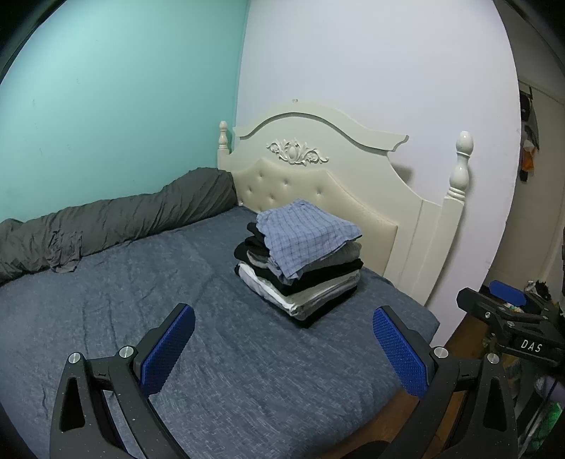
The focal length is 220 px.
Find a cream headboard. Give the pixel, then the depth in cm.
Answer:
352,170, 69.1 centimeters
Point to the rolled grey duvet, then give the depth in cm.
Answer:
117,225, 81.9 centimeters
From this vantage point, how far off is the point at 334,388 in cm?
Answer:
Maybe 36.6 centimeters.
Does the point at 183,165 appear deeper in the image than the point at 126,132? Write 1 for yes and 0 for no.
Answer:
1
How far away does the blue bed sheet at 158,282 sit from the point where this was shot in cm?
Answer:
It's roughly 67.1 centimeters from the lens.
